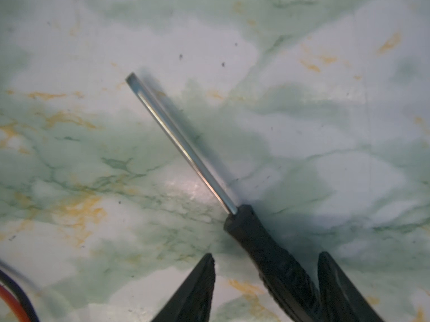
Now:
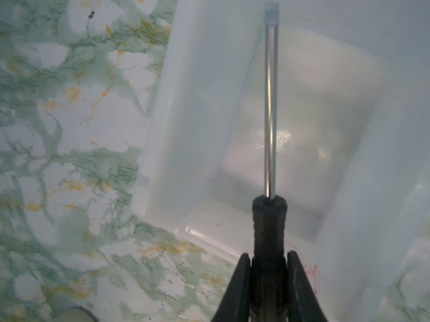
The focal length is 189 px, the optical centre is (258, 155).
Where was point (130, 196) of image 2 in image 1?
out of view
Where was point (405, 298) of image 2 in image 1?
out of view
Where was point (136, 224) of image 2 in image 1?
out of view
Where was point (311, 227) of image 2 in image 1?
out of view
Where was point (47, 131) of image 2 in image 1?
out of view
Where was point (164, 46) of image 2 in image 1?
out of view
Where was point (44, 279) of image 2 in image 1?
out of view
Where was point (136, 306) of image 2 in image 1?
out of view
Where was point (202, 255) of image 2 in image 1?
out of view
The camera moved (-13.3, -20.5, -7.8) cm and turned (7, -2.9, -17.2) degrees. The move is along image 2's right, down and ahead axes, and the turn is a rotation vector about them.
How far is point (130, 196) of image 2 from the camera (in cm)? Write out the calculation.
Match in image 1: out of view, so can't triangulate
Estimated depth ≈ 19.1 cm
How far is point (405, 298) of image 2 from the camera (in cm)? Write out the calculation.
Match in image 1: out of view, so can't triangulate
Estimated depth ≈ 15.0 cm
